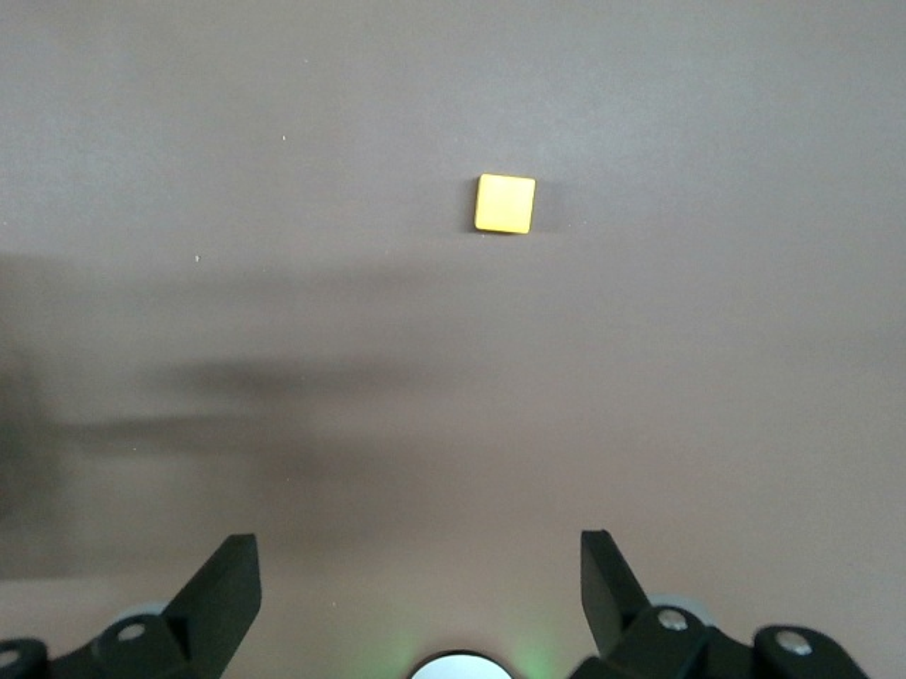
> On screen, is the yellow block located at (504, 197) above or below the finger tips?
above
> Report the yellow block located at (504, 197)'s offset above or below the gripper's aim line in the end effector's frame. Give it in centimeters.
15.4 up
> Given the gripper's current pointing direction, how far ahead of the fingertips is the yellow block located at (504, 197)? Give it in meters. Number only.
0.376
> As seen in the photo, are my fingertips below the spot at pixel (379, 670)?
no
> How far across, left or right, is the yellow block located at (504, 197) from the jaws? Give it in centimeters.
6.0 right
